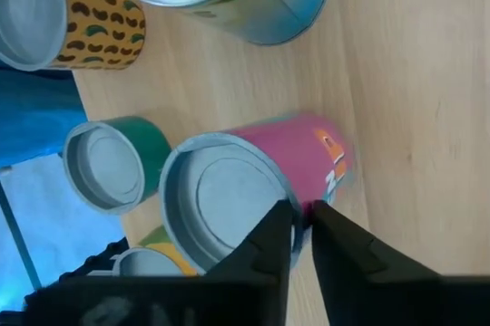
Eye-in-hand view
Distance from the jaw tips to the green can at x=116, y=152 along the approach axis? 89 mm
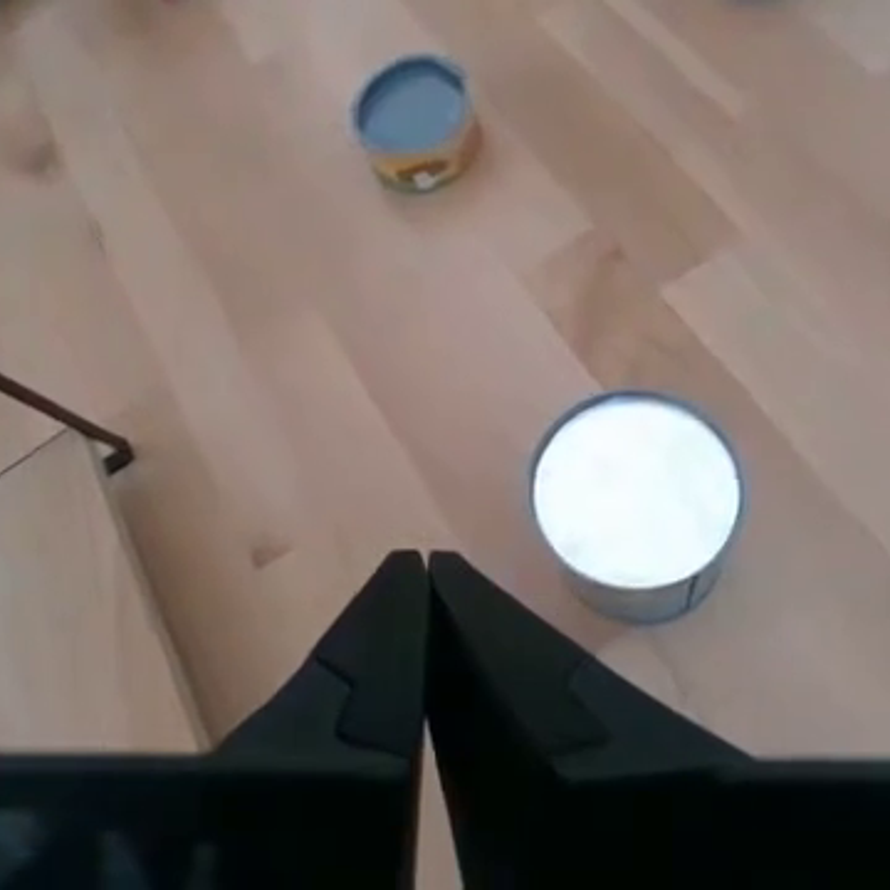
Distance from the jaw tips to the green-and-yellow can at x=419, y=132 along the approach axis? 351 mm
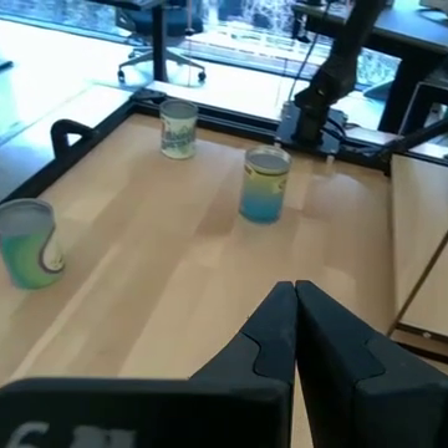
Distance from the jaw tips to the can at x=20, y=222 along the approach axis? 318 mm
